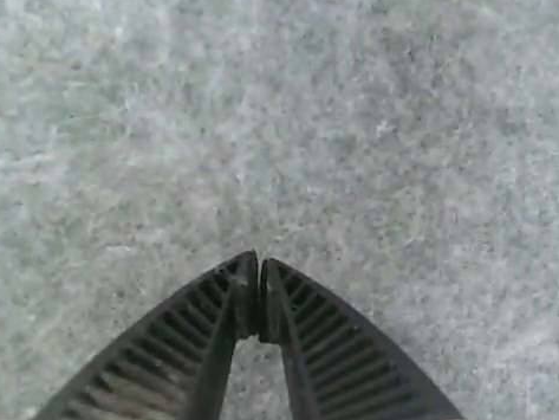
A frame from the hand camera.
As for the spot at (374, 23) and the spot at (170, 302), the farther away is the spot at (374, 23).
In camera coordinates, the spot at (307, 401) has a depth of 86 mm.
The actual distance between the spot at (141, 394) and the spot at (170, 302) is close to 24 mm.
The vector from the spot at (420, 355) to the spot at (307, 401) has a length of 64 mm.
